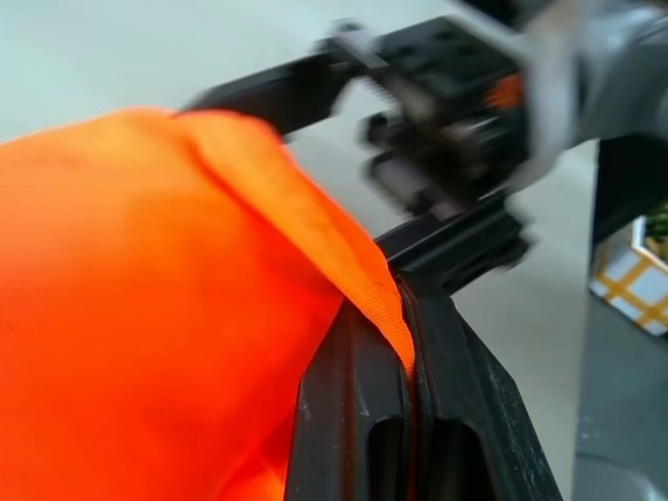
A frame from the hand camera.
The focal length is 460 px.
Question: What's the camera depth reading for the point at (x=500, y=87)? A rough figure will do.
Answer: about 127 mm

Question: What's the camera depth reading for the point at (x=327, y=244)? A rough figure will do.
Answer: about 78 mm

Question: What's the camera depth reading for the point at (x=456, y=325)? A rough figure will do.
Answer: about 72 mm

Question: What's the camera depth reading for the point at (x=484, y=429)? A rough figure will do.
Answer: about 58 mm

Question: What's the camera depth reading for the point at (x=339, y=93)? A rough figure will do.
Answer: about 162 mm

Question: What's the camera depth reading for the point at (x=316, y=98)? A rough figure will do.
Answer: about 160 mm

